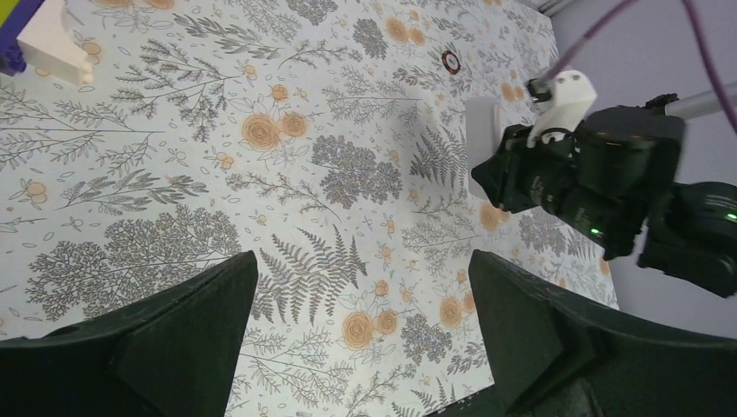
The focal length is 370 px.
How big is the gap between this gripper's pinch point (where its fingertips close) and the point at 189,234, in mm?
244

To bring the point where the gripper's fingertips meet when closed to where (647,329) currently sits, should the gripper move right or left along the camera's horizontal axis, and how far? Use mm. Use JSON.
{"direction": "right", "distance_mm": 58}

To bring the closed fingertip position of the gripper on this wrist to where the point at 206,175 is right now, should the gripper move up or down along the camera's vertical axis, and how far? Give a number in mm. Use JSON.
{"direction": "up", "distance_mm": 53}

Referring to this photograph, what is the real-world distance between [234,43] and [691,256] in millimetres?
464

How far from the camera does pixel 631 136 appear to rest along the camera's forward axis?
0.907ft

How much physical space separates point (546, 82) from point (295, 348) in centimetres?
35.3

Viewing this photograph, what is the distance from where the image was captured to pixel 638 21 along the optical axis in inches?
29.65

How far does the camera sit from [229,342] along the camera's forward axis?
118 mm

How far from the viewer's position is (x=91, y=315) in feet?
0.926

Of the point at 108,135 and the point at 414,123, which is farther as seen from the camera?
the point at 414,123

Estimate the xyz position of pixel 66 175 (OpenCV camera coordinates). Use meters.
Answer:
(-0.240, -0.030, 0.291)

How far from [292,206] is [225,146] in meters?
0.089

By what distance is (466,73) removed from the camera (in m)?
0.630

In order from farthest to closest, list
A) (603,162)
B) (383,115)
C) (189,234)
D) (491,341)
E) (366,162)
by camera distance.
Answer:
(383,115)
(366,162)
(189,234)
(603,162)
(491,341)

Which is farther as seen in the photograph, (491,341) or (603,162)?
(603,162)

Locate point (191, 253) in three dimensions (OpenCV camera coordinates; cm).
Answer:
(-15.9, 3.6, 33.1)

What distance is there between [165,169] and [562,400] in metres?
0.347

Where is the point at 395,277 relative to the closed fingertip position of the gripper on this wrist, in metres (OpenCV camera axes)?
(0.032, 0.060, 0.305)

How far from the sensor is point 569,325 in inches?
3.16

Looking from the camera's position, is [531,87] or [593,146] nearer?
[593,146]

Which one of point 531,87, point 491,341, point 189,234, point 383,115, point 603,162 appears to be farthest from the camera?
point 383,115

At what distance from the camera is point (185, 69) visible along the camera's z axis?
1.188ft

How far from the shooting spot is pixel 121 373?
6.7 cm

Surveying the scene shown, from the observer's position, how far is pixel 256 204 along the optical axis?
1.231ft

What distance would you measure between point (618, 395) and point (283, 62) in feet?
1.443

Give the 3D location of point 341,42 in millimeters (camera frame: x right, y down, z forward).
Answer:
(-37, -222, 485)

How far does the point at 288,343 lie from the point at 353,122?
0.269m
